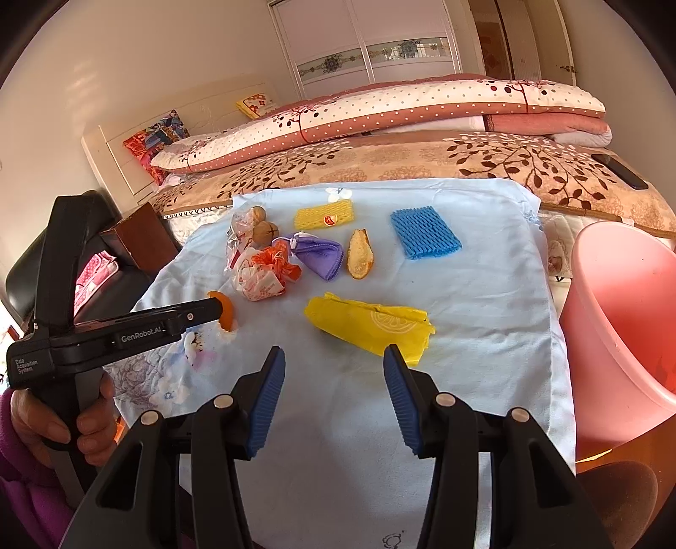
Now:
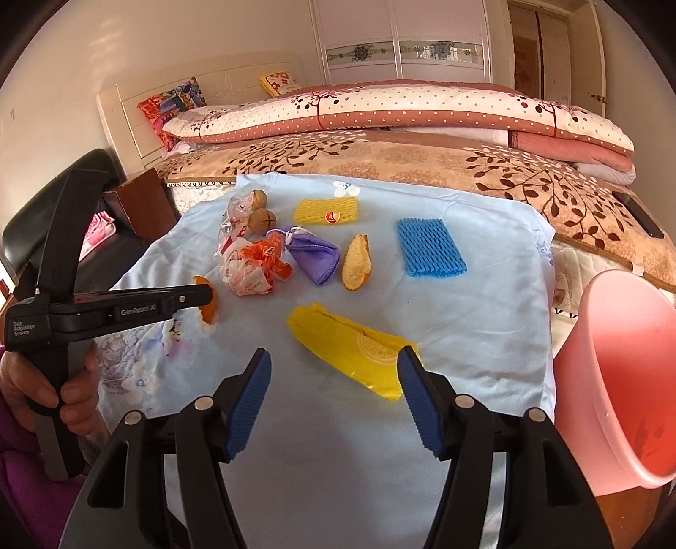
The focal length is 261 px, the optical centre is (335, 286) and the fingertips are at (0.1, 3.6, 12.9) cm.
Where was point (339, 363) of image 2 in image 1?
[359, 341]
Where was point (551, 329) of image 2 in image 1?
[552, 291]
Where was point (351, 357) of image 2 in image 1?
[369, 333]
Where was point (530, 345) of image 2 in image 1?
[531, 300]
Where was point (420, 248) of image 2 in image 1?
[416, 233]
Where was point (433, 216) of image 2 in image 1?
[423, 204]
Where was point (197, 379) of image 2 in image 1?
[224, 381]
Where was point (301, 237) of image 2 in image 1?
[305, 240]
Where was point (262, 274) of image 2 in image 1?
[274, 276]
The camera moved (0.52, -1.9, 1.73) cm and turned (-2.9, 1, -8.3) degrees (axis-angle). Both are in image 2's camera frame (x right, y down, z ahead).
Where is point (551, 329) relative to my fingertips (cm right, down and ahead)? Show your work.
Same point in image 1: (552, 291)
Lens distortion: too large to triangulate
Depth ≈ 15.5 cm
Right of the camera ≈ 17.4 cm
Down from the camera ≈ 3.4 cm
Offset = (right, down, depth) - fingertips = (17.4, 3.4, 15.5) - (0.1, 3.6, 12.9) = (17.3, -0.2, 2.6) cm
Would closing now pinch that exact spot? no
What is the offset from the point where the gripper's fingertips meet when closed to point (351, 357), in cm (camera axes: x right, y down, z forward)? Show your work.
Same point in image 1: (369, 333)
Lens distortion: small
Without the rotation = (369, 333) rotated by (2.9, -1, 8.3) degrees = (358, 323)
Shift in y = 323 - 357 = -34 px
Pixels from centre = 323 - 286 = 37 px
Depth = (focal length × move down - pixels from centre × move ahead) / shift = (261 × (-1.9) - 37 × 1.73) / (-34) = (-495.9 - 64.01) / (-34) = -559.91 / (-34) = 16.5 cm
Right of the camera = (x - centre x) × depth / focal length = (351 - 335) × 16.5 / 261 = 1.0 cm
Down from the camera = (y - centre y) × depth / focal length = (357 - 286) × 16.5 / 261 = 4.5 cm
Offset = (right, down, depth) - fingertips = (1.0, 4.5, 16.5) - (0.1, 3.6, 12.9) = (0.9, 0.9, 3.6) cm
Would closing now pinch that exact spot? no
